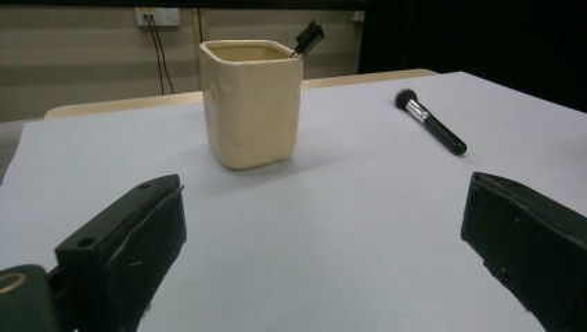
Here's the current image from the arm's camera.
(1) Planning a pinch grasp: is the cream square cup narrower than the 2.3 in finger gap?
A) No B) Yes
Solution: A
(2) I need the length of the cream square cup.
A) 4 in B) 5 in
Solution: B
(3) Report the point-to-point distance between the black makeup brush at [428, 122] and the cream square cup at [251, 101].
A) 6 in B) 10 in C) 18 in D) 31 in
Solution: B
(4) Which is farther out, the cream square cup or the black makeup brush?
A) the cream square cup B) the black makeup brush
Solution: B
